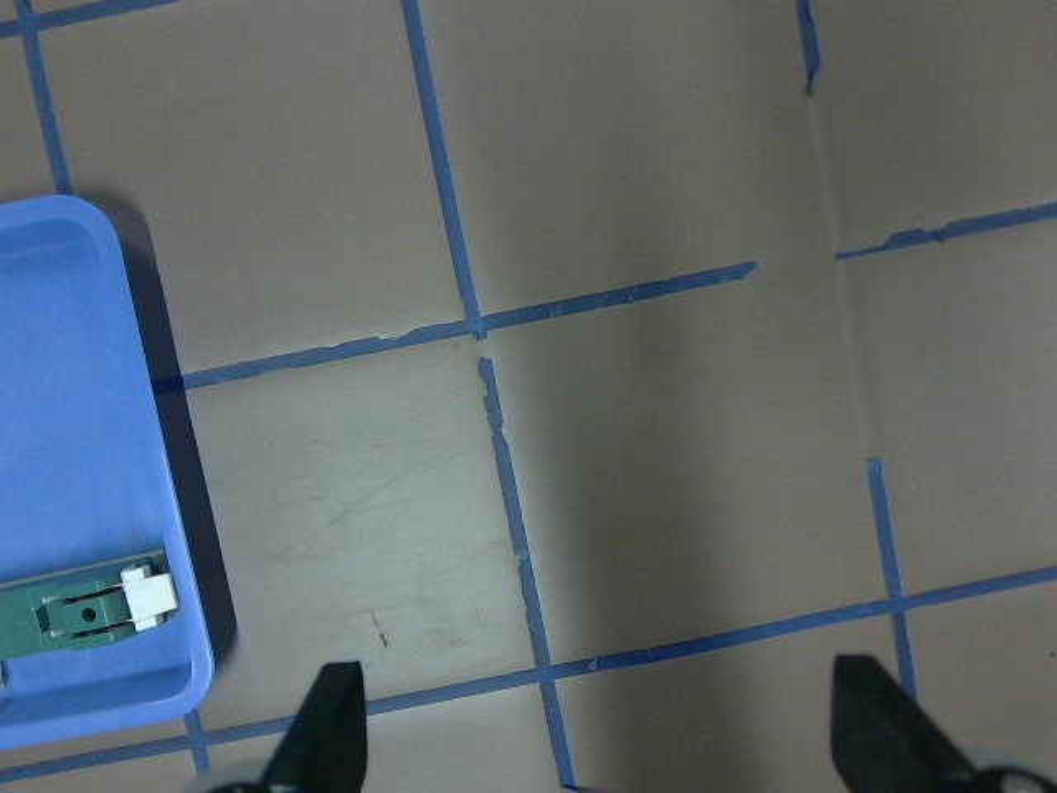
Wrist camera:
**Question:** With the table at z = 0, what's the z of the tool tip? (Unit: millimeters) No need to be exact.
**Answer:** 342 millimetres

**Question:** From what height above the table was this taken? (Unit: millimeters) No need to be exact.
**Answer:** 497 millimetres

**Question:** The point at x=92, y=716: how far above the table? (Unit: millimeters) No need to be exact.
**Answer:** 28 millimetres

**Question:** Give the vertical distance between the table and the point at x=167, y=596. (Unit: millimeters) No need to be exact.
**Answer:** 37 millimetres

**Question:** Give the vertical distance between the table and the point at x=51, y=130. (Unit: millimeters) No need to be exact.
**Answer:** 0 millimetres

